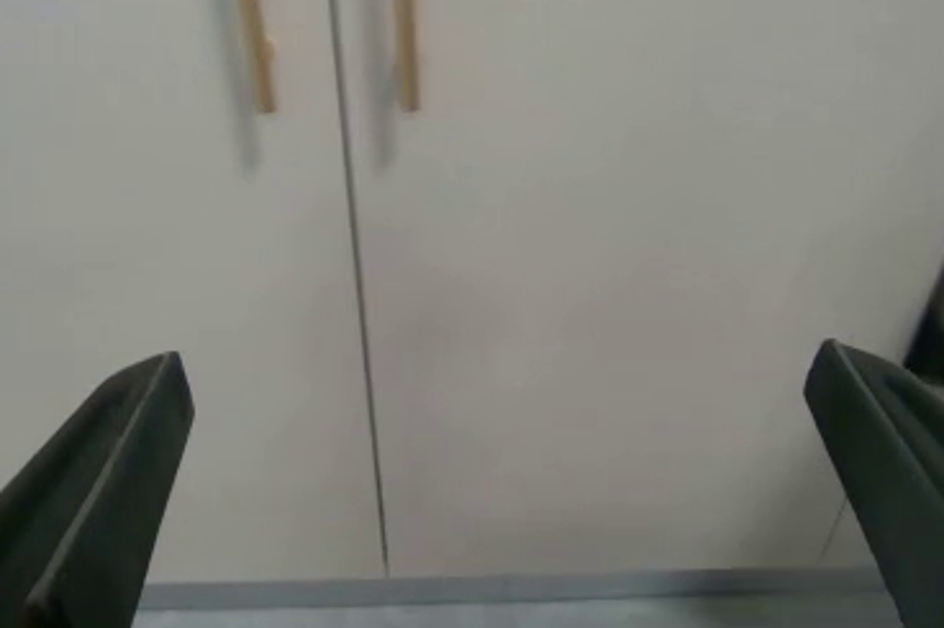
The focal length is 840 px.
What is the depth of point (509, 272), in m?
0.55
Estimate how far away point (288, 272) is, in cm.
54.9
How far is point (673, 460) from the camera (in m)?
0.67
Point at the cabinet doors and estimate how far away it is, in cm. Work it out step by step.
Location: (647, 275)
Endpoints: (362, 258), (942, 258)
Apparent size = 942 - 362 = 580 px
Real size ≈ 39.0 cm
Depth = focal length · real size / apparent size = 840 · 39.0 / 580 = 56.5 cm
